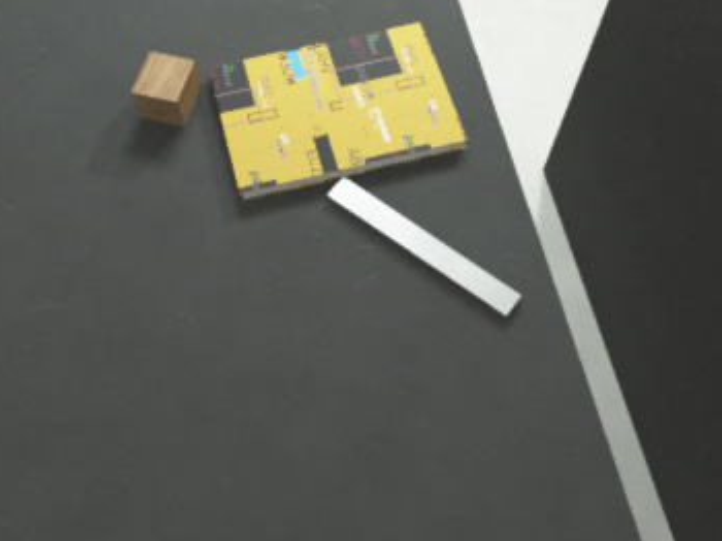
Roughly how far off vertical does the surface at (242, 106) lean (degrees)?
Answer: 90
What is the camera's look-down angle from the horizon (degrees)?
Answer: 65
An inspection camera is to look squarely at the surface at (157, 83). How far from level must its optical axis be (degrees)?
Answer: 90
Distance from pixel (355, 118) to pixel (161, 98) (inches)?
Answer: 8
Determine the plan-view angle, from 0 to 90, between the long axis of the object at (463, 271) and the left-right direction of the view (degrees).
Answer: 38
